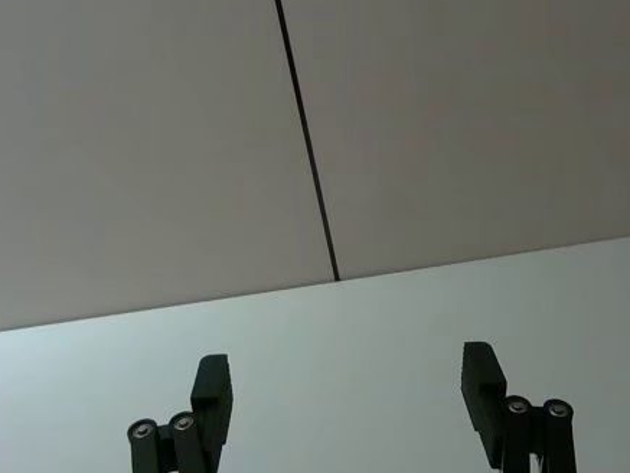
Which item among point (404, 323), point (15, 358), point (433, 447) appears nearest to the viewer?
point (433, 447)

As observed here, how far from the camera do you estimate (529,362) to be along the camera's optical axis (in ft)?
1.258

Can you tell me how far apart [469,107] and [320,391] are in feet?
0.783

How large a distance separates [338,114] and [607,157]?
223 millimetres

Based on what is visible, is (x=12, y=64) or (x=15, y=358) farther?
(x=15, y=358)

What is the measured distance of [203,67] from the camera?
1.375 ft

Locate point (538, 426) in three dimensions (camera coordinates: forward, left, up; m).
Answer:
(0.148, -0.058, -0.049)

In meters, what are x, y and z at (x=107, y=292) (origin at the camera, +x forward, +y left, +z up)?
(0.525, 0.188, -0.050)

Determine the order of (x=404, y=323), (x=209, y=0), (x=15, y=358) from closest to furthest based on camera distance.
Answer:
(x=209, y=0)
(x=404, y=323)
(x=15, y=358)

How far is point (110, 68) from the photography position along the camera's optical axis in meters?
0.422

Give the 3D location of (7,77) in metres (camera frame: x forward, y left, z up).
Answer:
(0.427, 0.233, 0.121)

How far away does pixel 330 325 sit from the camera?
45.7 cm

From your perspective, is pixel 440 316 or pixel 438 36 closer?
pixel 438 36

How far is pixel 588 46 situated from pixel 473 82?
8.6 cm

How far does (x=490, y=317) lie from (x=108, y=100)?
0.336 m

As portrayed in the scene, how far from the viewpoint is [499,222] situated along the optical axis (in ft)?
1.600

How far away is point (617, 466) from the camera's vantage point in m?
0.305

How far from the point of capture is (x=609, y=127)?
0.436m

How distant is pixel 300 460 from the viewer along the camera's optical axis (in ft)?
1.182

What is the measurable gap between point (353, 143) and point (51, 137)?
241 millimetres

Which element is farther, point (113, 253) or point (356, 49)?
point (113, 253)

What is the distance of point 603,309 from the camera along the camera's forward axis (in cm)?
41.3

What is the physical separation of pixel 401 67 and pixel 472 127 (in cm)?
7.6
